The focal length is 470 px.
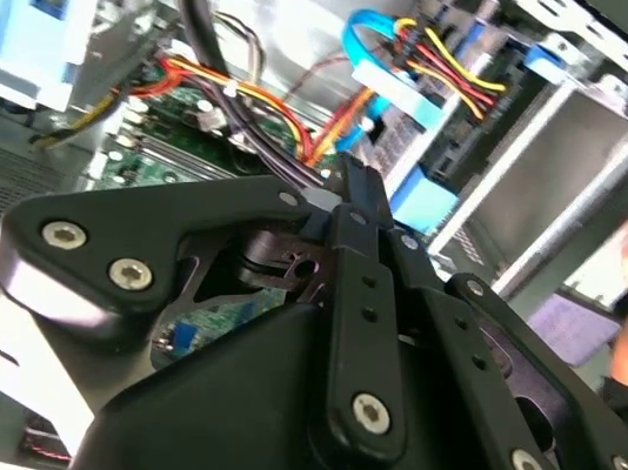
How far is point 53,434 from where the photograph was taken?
314mm

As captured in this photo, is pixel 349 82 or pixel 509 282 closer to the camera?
pixel 509 282

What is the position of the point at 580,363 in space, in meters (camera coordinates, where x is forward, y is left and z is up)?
(0.541, -0.311, -0.151)

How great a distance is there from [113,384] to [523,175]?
0.290 metres

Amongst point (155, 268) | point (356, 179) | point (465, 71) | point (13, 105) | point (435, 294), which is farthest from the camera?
point (13, 105)

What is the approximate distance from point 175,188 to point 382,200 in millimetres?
69

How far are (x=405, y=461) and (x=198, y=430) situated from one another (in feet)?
0.101

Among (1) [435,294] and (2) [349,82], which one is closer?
(1) [435,294]

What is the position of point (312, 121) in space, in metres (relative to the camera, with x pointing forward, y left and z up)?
(0.364, 0.001, 0.089)

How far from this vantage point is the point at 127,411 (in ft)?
0.192

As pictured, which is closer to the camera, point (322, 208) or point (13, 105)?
point (322, 208)

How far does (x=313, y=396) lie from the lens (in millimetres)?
69

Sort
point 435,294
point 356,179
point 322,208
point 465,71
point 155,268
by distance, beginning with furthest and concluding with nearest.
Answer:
point 465,71, point 356,179, point 322,208, point 435,294, point 155,268

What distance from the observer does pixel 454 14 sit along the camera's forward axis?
0.836 feet

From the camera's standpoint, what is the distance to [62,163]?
335 mm

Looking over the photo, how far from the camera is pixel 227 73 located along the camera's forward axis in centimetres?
24.6

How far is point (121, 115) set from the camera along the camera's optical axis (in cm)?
34.7

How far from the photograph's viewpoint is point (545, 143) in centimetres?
29.0

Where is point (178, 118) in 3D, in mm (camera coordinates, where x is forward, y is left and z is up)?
(341, 100, 86)

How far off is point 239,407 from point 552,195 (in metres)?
0.256

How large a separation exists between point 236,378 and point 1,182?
29.3 cm

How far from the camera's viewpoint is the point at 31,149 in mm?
330

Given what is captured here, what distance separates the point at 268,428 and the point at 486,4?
0.229 metres
